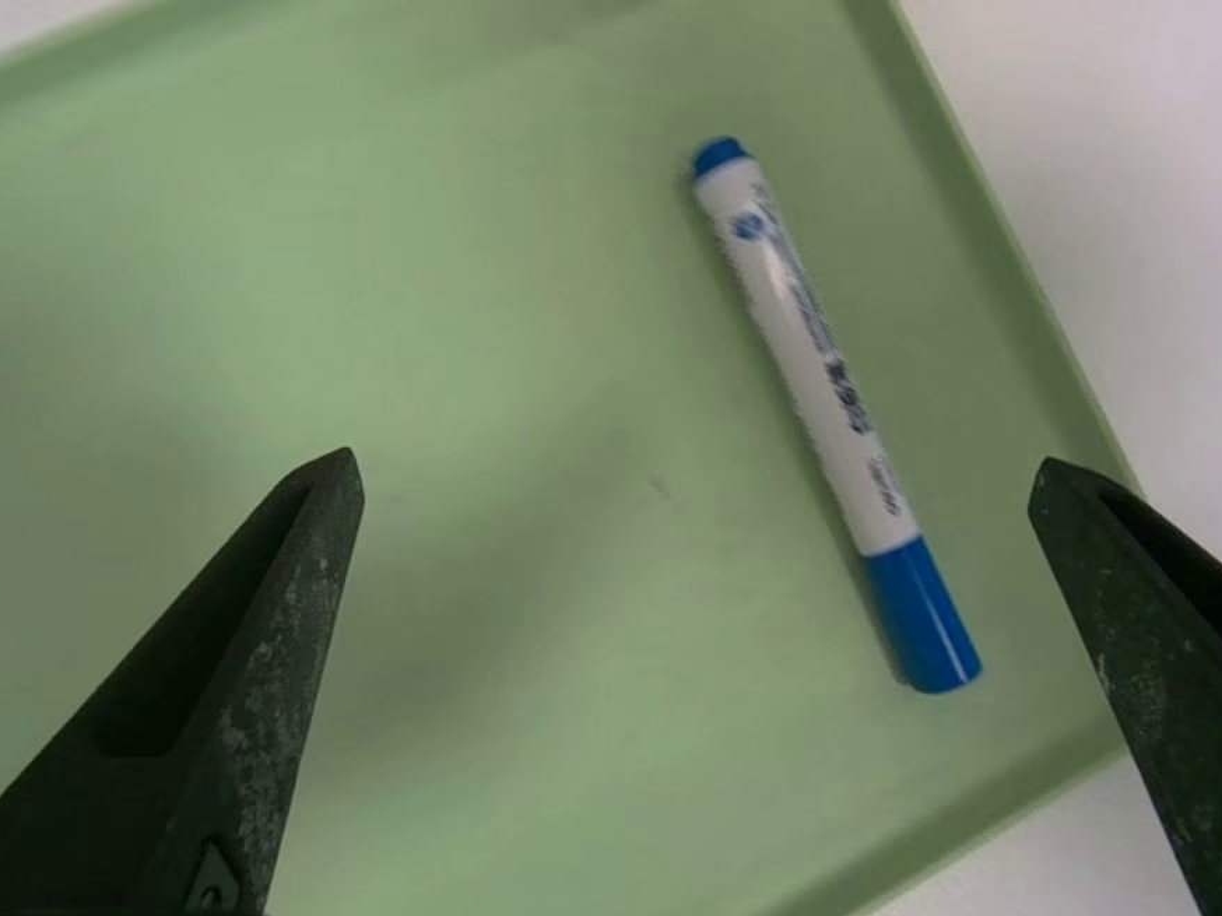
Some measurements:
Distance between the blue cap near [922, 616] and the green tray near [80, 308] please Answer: Approximately 0.214 m.
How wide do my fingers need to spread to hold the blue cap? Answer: Approximately 0.017 m.
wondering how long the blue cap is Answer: Approximately 0.038 m.
